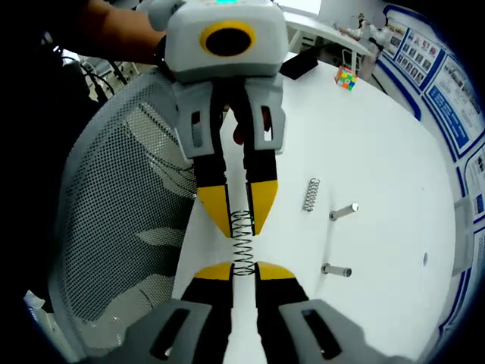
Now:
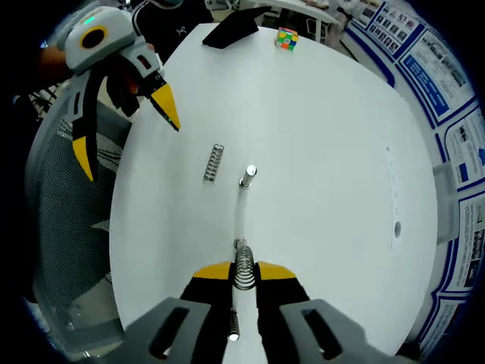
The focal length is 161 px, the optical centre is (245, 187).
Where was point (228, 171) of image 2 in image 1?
[321, 204]
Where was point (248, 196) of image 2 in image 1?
[335, 228]
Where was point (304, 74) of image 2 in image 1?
[363, 116]
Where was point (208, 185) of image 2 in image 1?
[305, 215]
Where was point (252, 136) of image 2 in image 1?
[337, 174]
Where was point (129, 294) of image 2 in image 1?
hidden
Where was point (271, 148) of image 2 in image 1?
[351, 186]
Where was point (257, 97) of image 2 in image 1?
[335, 136]
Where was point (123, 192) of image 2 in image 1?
hidden
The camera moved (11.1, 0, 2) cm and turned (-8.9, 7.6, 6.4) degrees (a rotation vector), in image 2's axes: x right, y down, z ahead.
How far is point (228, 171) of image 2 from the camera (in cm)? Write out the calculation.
Match in image 1: (321, 204)
Lens distortion: too large to triangulate
Depth by eye ≈ 22.3 cm
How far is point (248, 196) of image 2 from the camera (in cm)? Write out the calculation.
Match in image 1: (335, 228)
Lens distortion: too large to triangulate
Depth by eye ≈ 21.9 cm
